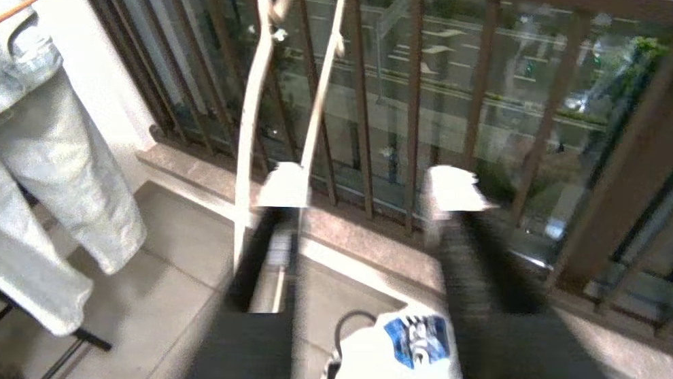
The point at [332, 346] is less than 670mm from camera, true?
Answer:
no
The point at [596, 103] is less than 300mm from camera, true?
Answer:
no
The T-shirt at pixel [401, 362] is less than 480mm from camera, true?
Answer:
no
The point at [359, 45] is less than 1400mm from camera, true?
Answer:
yes
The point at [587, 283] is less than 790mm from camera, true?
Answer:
no
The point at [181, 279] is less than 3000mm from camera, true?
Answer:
yes
